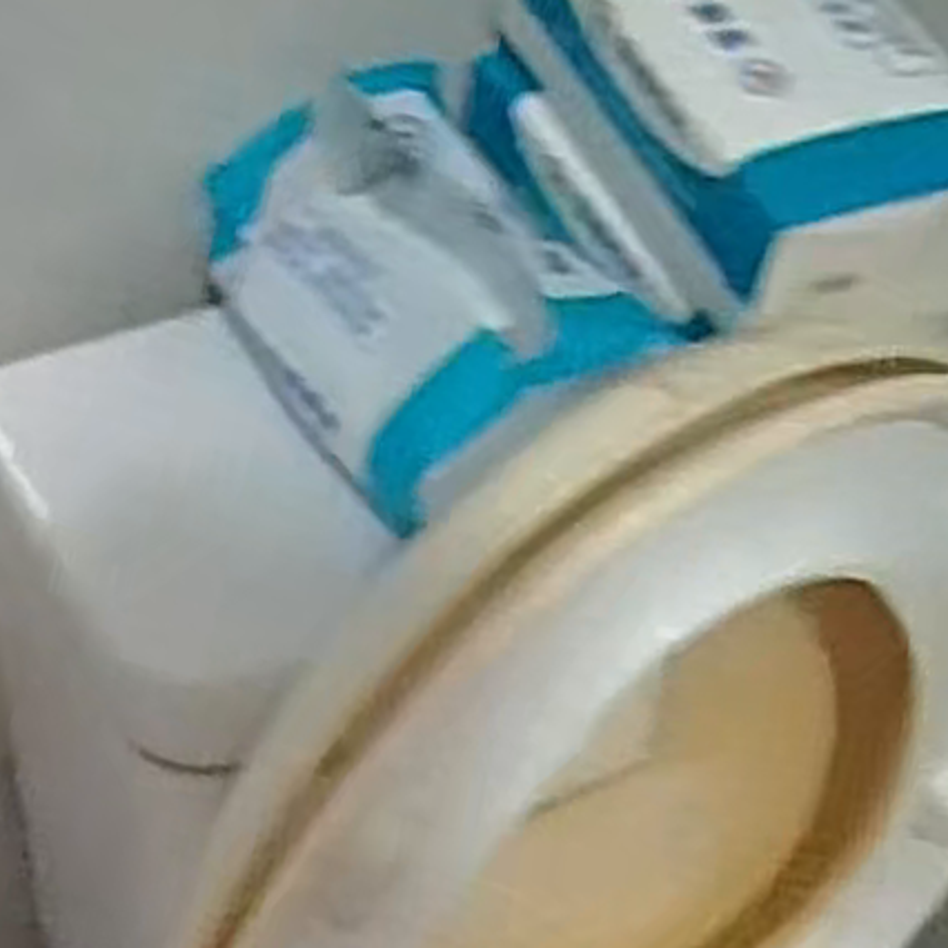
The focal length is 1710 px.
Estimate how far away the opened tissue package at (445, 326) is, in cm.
50.6
